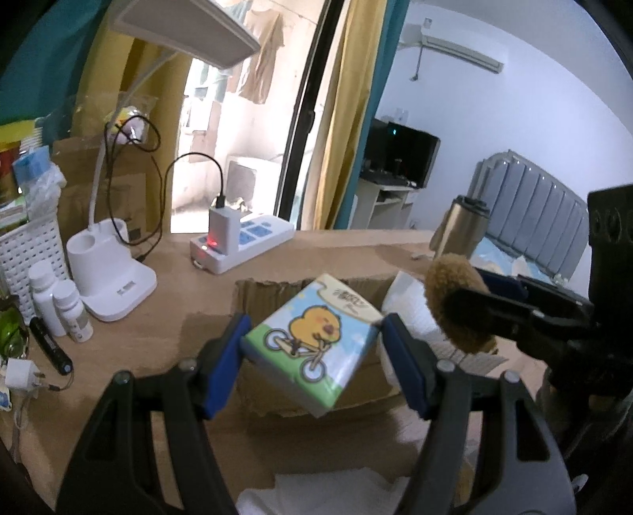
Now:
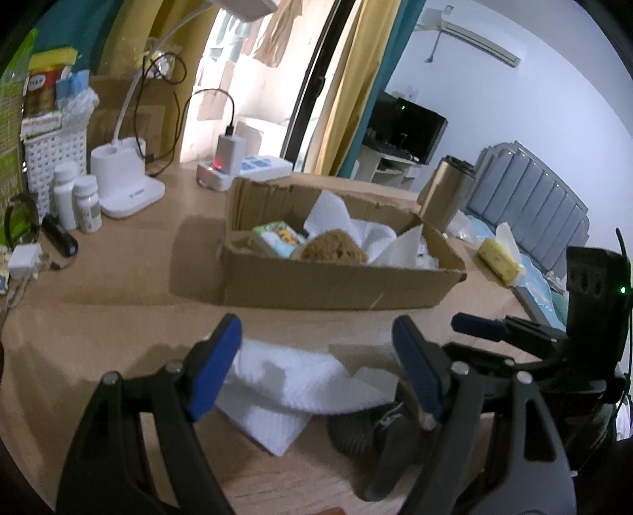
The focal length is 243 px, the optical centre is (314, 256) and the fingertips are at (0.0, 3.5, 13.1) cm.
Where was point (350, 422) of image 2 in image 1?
out of view
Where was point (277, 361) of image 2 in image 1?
[315, 495]
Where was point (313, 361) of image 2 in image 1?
[350, 480]
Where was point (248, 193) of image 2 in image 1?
[253, 295]
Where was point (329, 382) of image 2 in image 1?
[369, 498]
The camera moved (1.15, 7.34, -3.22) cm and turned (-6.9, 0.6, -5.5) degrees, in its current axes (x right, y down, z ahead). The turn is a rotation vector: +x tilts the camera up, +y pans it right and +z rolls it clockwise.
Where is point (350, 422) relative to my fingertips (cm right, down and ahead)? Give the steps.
Same point in image 1: out of view, so can't triangulate
Depth by eye ≈ 13.6 cm
Right of the camera ≈ 2.4 cm
Down from the camera ≈ 11.3 cm
From the fingertips = (right, down, depth) - fingertips = (2.4, 11.3, 13.6) - (0.0, 3.5, 13.1) = (2.4, 7.8, 0.5) cm
Between the fingers? no
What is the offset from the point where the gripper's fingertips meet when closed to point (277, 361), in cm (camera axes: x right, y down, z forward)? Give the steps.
Same point in image 1: (315, 495)
Lens distortion: too large to triangulate
Depth by eye ≈ 15.3 cm
Right of the camera ≈ -2.5 cm
Down from the camera ≈ 7.1 cm
From the fingertips = (right, down, depth) - fingertips = (-2.5, 7.1, 15.3) - (0.0, 3.5, 13.1) = (-2.5, 3.6, 2.2) cm
Between the fingers? no
